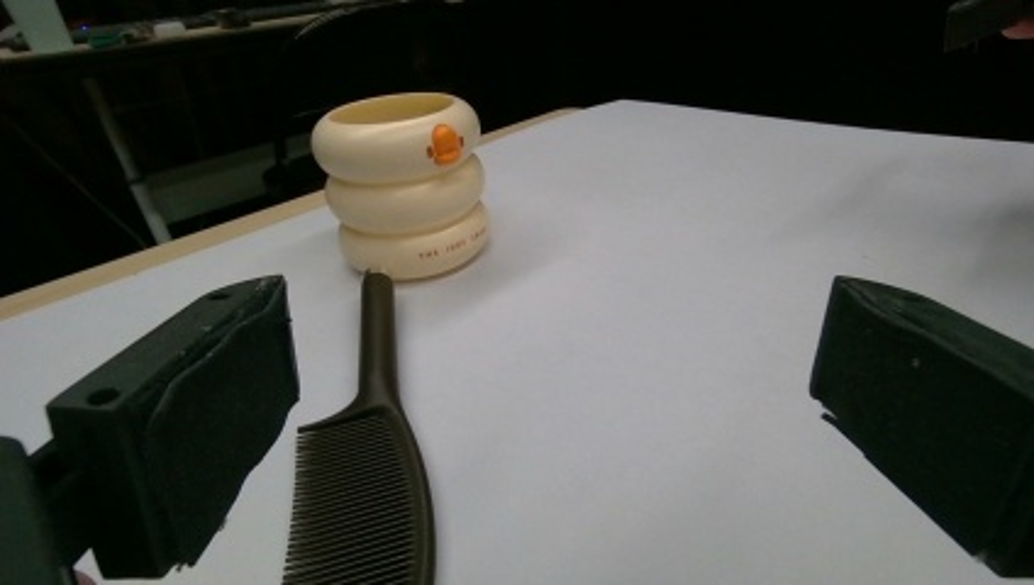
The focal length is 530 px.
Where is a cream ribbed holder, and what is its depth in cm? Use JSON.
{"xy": [396, 140], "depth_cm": 28.9}
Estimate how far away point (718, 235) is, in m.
0.367
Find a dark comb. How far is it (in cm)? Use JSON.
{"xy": [359, 542], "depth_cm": 18.1}
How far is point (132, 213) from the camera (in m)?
1.638
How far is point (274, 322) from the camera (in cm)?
8.4
